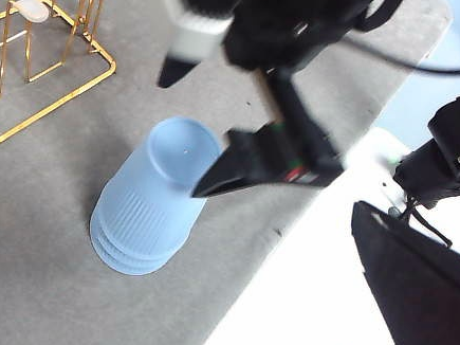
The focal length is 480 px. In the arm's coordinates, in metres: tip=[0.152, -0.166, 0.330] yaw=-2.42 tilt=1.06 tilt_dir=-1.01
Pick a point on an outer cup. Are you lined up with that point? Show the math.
Outer cup: at (147, 212)
Going straight down, the gripper lands: below the image
Gap right in the image ≈ 0.035 m
Gap up in the image ≈ 0.104 m
Image right, in the arm's axes = (cos(yaw), sin(yaw)) = (cos(-2.42), sin(-2.42)) = (-0.751, -0.661)
Image up, in the arm's axes = (-sin(yaw), cos(yaw)) = (0.661, -0.751)
Move = gap right × image right + gap up × image up = 0.035 × (-0.751, -0.661) + 0.104 × (0.661, -0.751) = (0.042, -0.101) m
New position = tip + move = (0.152, -0.166) + (0.042, -0.101) = (0.194, -0.267) m
Length of the move = √(0.042² + (-0.101)²) = 0.109 m
Lined up (within 0.02 m)? 0.109 ≥ 0.02, so no
